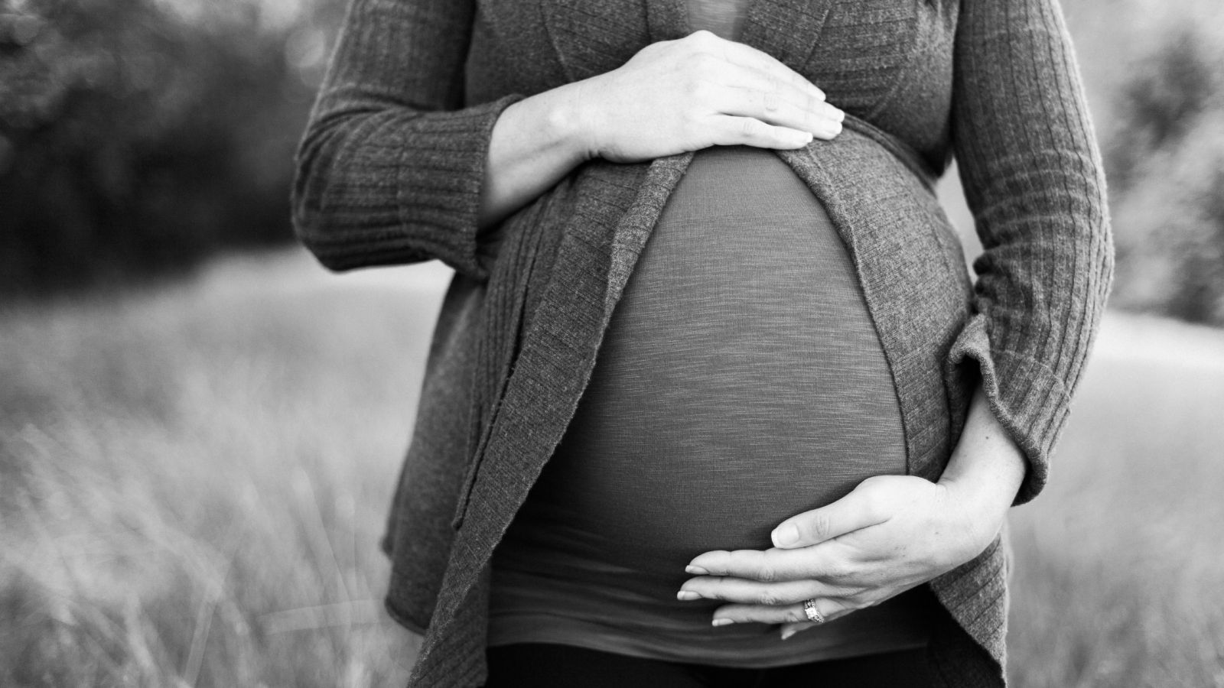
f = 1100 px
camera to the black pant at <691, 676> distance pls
70.3 centimetres or so.
